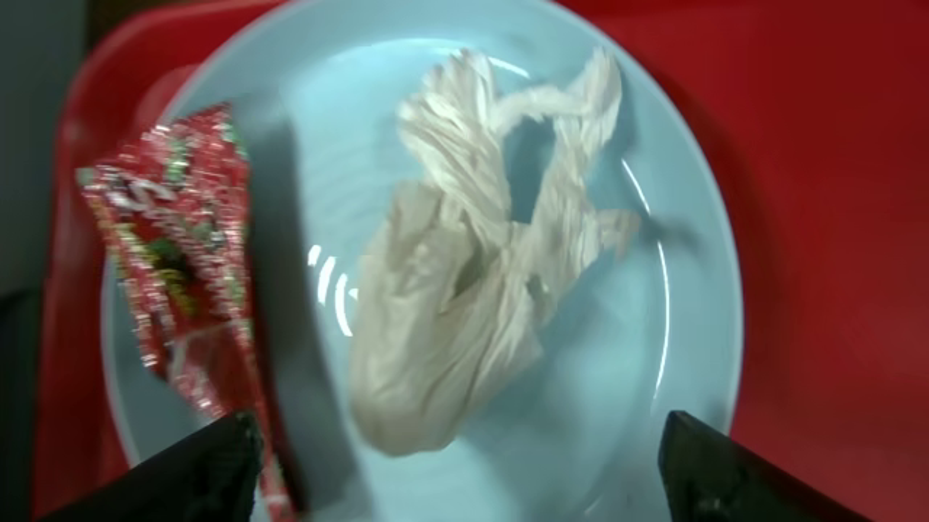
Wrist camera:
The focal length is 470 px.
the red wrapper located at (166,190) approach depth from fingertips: 0.069 meters
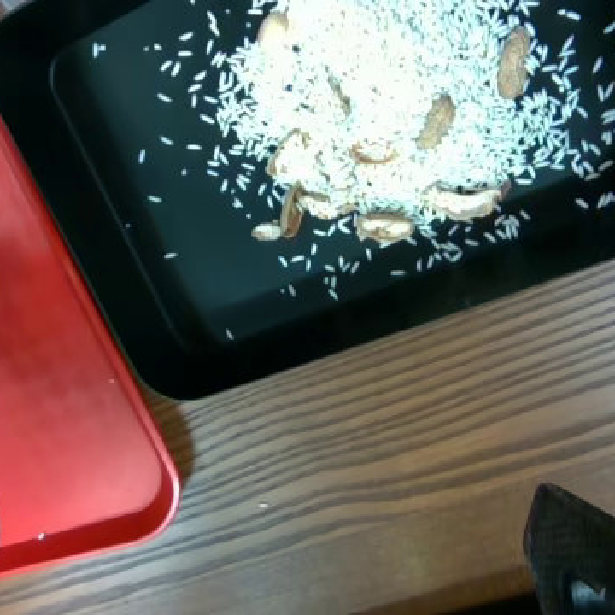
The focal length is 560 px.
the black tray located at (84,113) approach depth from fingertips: 0.211 meters
